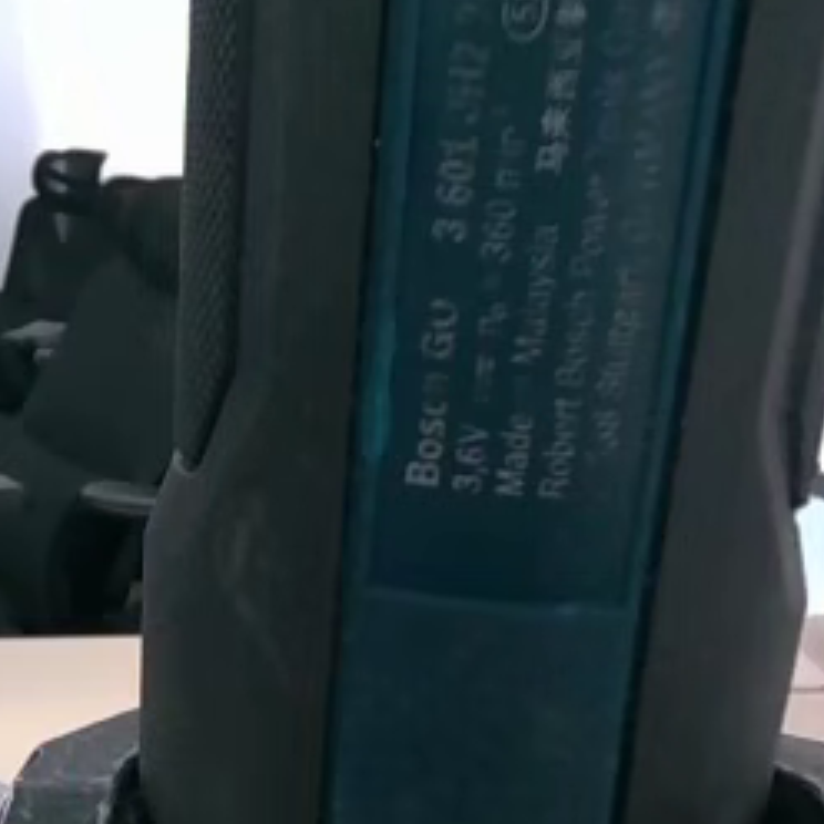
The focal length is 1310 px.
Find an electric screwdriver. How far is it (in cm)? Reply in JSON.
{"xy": [536, 84], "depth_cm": 5.7}
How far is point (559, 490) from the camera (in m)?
0.061
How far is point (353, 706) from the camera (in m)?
0.065
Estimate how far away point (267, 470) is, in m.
0.064
